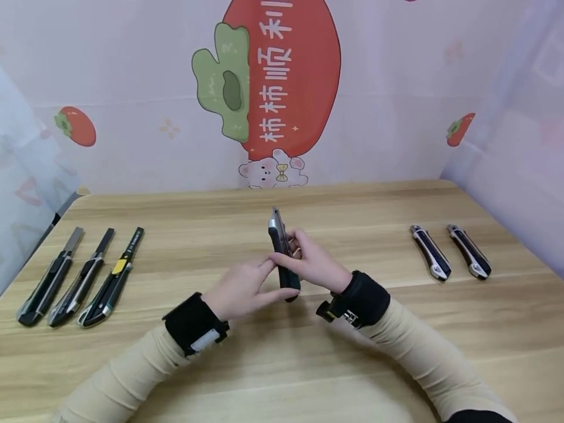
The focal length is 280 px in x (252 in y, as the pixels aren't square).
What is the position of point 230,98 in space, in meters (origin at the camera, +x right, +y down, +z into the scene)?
(-0.104, -0.251, 0.555)

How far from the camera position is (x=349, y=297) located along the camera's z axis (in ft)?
1.084

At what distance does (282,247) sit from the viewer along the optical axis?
1.379 feet

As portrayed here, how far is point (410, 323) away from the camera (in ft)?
1.091

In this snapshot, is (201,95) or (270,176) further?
(270,176)

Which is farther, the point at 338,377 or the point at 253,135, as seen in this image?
the point at 253,135

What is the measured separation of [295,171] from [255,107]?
0.199 metres

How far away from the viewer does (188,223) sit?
2.057 feet

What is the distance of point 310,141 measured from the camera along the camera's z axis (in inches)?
25.72

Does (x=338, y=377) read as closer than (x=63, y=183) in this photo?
Yes

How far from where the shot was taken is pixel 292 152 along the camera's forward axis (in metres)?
0.677

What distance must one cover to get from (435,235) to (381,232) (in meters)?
0.115

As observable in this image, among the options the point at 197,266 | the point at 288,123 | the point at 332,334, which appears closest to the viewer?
the point at 332,334

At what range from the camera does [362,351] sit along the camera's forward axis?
0.406 m

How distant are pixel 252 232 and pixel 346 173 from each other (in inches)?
11.92

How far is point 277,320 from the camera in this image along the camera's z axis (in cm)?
44.0

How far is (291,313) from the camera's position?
1.480 ft

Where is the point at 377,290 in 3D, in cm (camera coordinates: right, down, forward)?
(11.7, 10.8, 33.9)

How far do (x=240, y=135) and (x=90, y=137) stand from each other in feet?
1.019

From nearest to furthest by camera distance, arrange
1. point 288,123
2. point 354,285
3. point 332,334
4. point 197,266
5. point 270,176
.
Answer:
point 354,285, point 332,334, point 197,266, point 288,123, point 270,176

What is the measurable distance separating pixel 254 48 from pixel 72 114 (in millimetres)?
385

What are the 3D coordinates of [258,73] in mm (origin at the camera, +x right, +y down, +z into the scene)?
(-47, -308, 554)

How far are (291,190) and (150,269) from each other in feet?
1.264
